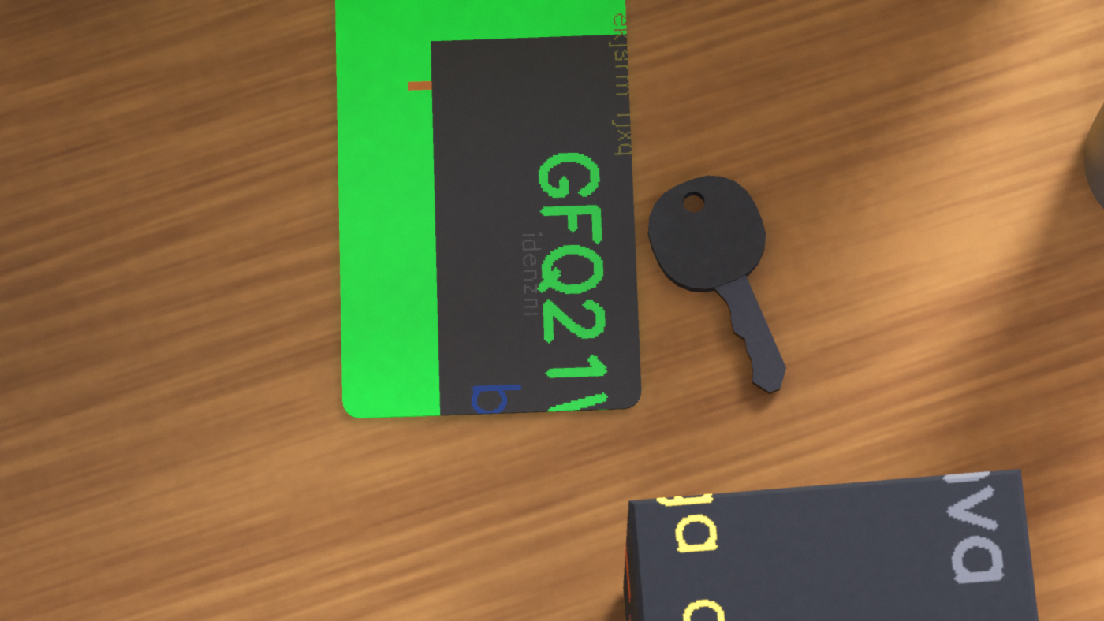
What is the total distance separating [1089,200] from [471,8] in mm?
119

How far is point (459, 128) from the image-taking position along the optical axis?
1.855 ft

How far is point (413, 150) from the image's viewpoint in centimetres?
56.4

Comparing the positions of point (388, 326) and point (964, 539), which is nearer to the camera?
point (964, 539)

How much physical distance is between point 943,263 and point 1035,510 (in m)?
0.048

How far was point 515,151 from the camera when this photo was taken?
1.851ft

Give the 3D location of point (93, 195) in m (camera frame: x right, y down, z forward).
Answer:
(-0.084, -0.021, 0.564)

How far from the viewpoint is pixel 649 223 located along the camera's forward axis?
0.558m

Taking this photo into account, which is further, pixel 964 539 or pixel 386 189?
pixel 386 189

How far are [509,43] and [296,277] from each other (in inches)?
2.32

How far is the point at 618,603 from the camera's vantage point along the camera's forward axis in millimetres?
545

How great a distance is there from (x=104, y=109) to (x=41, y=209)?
0.022 m

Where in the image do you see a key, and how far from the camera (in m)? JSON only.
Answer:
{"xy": [718, 260], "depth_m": 0.557}

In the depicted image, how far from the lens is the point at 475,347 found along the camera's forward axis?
55.5 centimetres

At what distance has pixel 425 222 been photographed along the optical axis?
0.561m

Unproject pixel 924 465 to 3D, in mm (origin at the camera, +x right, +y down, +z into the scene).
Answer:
(67, 28, 550)

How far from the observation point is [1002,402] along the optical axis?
55.3 centimetres
